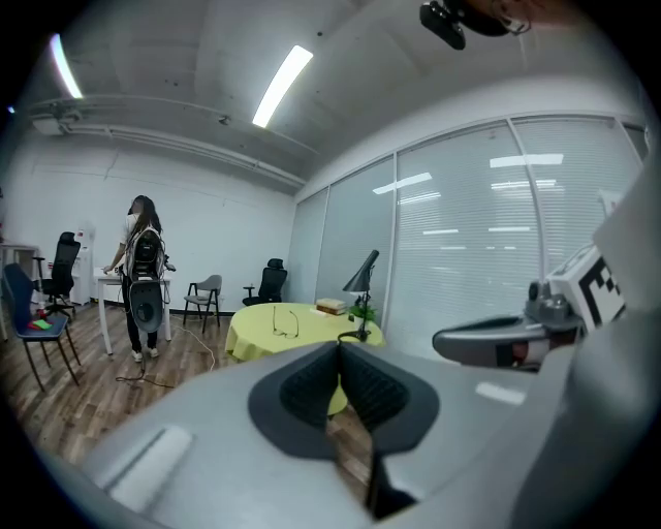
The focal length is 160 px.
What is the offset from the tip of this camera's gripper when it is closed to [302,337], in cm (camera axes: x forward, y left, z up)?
(65.3, 17.4, -34.2)

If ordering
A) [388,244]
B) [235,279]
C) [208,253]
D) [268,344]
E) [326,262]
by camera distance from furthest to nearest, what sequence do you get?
[235,279] → [208,253] → [326,262] → [388,244] → [268,344]

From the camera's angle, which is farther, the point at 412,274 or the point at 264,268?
the point at 264,268

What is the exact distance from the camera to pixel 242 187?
102.55 inches

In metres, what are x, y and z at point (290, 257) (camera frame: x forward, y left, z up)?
(2.974, 0.840, 0.087)

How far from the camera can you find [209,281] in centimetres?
210.8

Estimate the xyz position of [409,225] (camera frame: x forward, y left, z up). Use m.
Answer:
(1.220, -0.638, 0.308)

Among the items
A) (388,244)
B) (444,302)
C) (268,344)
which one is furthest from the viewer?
(388,244)

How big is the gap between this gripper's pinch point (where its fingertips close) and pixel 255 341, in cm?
69.3

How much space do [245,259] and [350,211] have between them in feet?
7.06

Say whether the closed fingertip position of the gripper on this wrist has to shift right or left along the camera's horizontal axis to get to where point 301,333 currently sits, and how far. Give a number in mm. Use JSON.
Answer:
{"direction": "left", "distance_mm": 190}

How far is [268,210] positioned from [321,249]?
5.413 feet

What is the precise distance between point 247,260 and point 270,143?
88.49 inches

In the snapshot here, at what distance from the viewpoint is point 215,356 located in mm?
1310

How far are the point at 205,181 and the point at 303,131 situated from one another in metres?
2.05

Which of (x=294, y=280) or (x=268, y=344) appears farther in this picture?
(x=294, y=280)

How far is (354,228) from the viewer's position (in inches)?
67.54

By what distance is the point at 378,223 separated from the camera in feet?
4.82

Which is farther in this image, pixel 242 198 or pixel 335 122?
pixel 242 198

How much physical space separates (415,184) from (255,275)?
292.2 cm

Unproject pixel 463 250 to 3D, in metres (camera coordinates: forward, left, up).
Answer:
(0.875, -0.875, 0.079)

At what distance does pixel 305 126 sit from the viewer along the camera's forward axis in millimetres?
2313

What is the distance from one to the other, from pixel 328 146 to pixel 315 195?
1.00 meters

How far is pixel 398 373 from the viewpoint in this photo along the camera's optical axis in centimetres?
5.9

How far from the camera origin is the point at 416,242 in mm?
1155

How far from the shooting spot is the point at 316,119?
83.87 inches

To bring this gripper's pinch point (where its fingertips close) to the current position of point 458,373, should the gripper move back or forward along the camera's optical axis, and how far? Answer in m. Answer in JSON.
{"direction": "back", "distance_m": 0.062}
